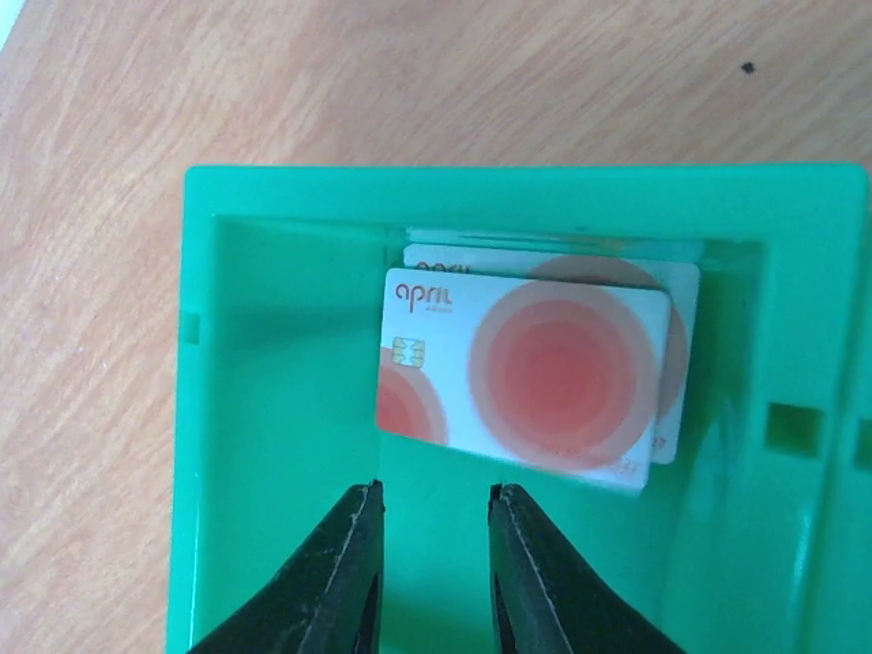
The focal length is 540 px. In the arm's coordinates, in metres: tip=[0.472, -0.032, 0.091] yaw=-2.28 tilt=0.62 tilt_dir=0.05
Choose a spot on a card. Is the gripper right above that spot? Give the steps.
Card: pixel (519, 371)
Spot straight below the gripper: (534, 438)
Offset right in the image ≈ -0.004 m
Offset up in the image ≈ 0.019 m
Image right, in the arm's axes = (cos(yaw), sin(yaw)) = (cos(-2.28), sin(-2.28)) = (-0.651, -0.759)
Image up, in the arm's axes = (-sin(yaw), cos(yaw)) = (0.759, -0.651)
Move = offset right * image right + offset up * image up = -0.004 * (-0.651, -0.759) + 0.019 * (0.759, -0.651) = (0.017, -0.009) m
New position = tip + move = (0.472, -0.032) + (0.017, -0.009) = (0.489, -0.041) m
Distance to move = sqrt(0.017^2 + (-0.009)^2) = 0.019 m
Lined up (within 0.02 m)? 0.019 < 0.02, so yes
